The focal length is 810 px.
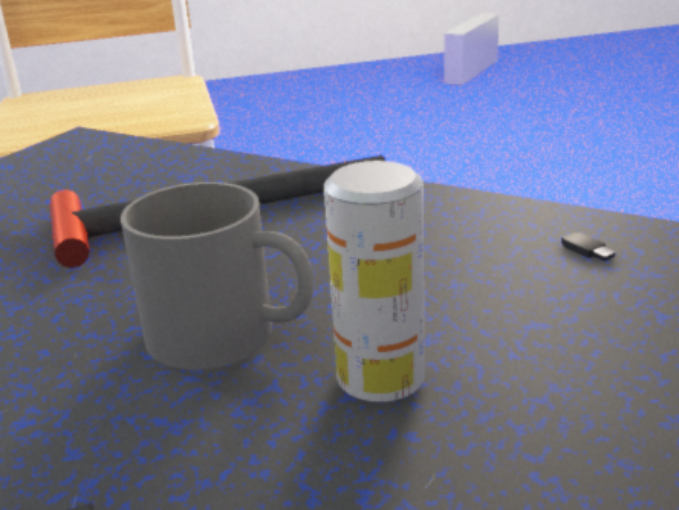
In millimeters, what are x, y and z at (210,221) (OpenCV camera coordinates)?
(-90, -23, 558)

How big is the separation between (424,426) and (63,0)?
5.004ft

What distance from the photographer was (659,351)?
0.505m

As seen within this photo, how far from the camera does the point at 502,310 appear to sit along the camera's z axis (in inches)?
21.96

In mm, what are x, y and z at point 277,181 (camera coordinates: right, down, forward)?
(-56, -67, 731)

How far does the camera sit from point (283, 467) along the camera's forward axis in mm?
429

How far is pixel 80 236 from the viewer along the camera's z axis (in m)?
0.647

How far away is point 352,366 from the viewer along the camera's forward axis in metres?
0.463

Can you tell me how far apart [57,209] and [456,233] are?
0.344m

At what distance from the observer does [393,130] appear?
9.220 ft

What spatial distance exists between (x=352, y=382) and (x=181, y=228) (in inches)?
6.83

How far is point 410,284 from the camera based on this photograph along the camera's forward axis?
43.9 centimetres

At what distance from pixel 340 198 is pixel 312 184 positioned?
12.87 inches

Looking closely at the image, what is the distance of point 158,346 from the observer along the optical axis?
51.6 centimetres
